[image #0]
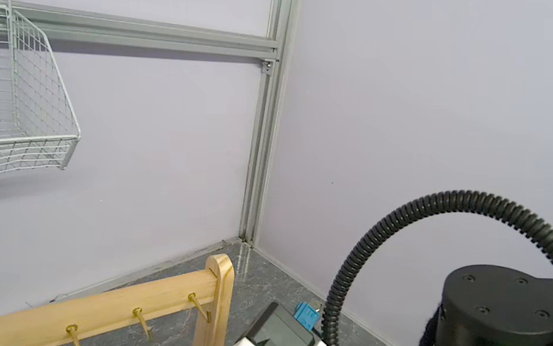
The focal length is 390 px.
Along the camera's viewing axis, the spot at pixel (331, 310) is 19 centimetres out.
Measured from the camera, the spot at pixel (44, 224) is 63 centimetres away.
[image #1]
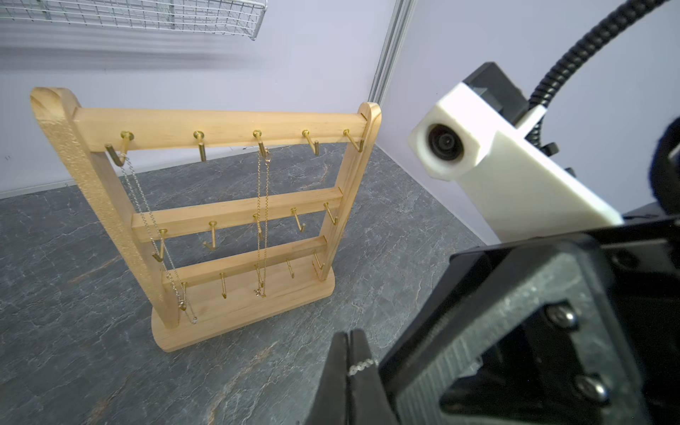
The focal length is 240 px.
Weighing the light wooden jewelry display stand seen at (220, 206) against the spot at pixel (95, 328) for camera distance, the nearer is the light wooden jewelry display stand seen at (220, 206).
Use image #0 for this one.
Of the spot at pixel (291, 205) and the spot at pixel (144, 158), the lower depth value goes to the spot at pixel (144, 158).
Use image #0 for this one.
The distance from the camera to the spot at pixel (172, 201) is 79 centimetres.
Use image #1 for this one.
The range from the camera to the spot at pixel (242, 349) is 32 centimetres.
